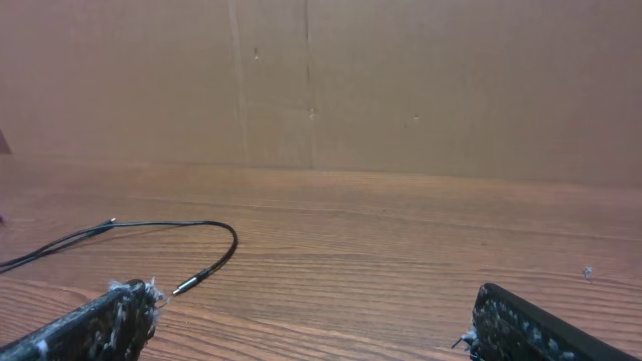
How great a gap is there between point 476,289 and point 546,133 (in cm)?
34.6

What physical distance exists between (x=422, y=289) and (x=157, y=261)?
325mm

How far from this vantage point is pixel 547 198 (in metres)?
0.514

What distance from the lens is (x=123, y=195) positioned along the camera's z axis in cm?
59.7

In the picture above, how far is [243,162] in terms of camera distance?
2.285 feet

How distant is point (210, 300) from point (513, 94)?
21.34 inches

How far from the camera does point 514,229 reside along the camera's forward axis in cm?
44.2

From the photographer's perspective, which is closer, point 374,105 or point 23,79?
point 374,105

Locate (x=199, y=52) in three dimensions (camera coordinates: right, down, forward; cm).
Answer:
(-22.8, -24.3, 62.2)

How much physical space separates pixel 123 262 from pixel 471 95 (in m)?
0.579

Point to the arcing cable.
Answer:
[235,240]

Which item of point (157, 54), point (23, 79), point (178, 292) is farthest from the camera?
point (23, 79)

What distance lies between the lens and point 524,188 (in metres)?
0.550

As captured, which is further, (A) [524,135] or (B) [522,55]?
(A) [524,135]

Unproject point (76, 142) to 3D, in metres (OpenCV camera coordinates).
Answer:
(-0.586, -0.088, 0.783)

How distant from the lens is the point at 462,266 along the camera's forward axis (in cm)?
37.9

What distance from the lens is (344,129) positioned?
61.7cm

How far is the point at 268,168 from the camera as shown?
0.677m
